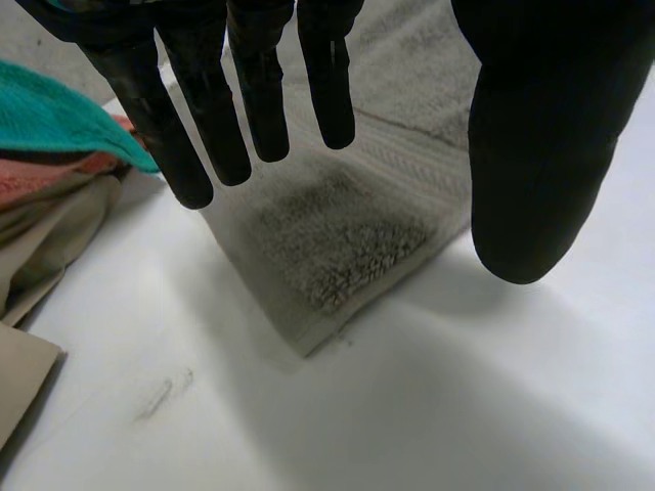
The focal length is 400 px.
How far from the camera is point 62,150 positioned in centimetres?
19.9

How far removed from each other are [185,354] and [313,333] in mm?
54

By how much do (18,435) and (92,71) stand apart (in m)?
0.563

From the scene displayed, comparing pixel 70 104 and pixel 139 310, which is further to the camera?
pixel 70 104

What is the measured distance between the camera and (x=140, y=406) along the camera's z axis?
0.476ft

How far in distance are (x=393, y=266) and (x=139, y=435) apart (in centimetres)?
10.5

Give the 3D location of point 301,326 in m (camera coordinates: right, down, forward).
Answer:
(-0.010, 0.027, 0.141)

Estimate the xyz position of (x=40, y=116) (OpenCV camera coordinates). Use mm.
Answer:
(-147, -68, 203)

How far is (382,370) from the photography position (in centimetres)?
11.9

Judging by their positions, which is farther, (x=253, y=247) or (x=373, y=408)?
(x=253, y=247)

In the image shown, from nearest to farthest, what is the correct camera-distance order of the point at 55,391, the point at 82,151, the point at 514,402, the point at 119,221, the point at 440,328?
the point at 514,402 < the point at 440,328 < the point at 55,391 < the point at 82,151 < the point at 119,221

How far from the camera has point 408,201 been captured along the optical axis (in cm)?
16.3

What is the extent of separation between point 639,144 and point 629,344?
7.9 cm

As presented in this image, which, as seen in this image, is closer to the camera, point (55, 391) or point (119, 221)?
point (55, 391)

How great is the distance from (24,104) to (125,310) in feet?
0.387

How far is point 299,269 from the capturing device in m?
0.160

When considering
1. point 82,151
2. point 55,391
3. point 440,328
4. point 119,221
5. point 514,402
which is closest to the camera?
point 514,402

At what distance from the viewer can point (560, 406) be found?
0.315 ft

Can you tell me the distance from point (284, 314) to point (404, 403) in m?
0.057

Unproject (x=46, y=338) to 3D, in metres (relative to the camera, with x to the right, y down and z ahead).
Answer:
(-0.142, 0.045, 0.200)

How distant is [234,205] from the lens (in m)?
0.212

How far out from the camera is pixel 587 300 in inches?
4.35

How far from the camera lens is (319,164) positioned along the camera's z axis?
0.205 meters
